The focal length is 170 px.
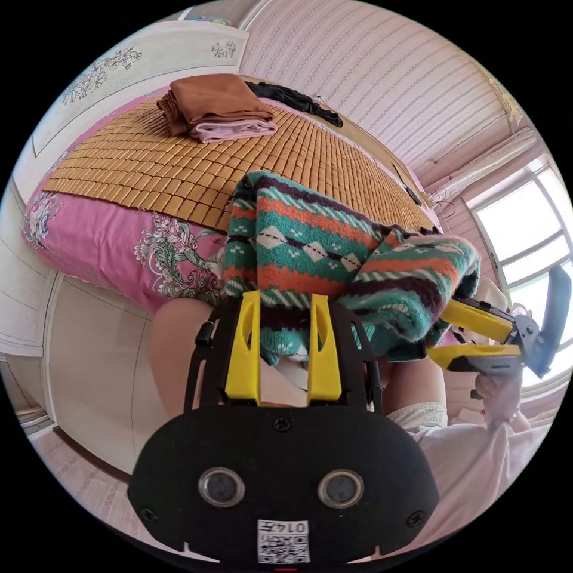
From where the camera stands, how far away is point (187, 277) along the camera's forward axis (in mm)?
193

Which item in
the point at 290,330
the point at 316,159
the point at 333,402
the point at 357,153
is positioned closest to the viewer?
the point at 333,402

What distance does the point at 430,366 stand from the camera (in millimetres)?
314

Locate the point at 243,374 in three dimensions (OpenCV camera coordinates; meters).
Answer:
(-0.020, 0.036, 0.067)

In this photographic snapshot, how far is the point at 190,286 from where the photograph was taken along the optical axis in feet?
0.65

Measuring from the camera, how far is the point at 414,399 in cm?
26.4

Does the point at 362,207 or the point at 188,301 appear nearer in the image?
the point at 188,301

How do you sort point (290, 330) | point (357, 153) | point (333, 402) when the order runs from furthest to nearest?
point (357, 153)
point (290, 330)
point (333, 402)

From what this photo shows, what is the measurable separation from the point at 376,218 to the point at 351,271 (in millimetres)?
323

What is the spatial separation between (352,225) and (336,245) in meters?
0.05

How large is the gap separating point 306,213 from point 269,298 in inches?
4.71

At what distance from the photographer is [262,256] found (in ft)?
0.59

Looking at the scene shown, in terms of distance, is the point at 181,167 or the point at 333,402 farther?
the point at 181,167

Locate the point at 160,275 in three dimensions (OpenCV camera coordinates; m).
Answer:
(-0.170, -0.023, 0.183)

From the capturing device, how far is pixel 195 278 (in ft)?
0.65

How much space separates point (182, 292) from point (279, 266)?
134 millimetres

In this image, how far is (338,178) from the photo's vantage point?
1.330ft

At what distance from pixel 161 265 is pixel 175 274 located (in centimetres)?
2.3

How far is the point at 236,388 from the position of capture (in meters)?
0.06

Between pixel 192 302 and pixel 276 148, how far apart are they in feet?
1.33

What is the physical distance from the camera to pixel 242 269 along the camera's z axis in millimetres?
194

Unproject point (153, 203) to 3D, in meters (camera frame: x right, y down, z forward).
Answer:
(-0.200, -0.132, 0.178)
